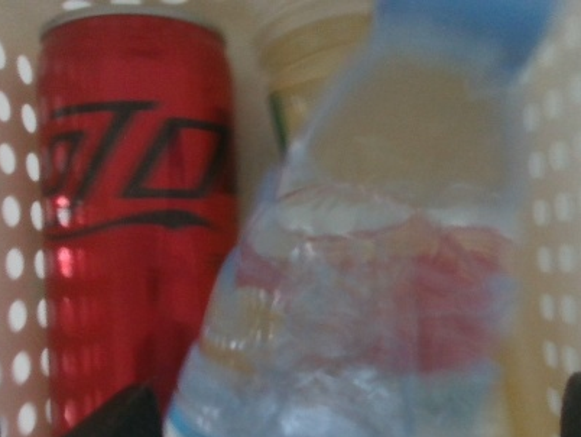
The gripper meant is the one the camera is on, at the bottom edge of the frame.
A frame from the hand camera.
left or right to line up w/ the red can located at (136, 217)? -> Left
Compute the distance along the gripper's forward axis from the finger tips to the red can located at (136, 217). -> 7.9 centimeters
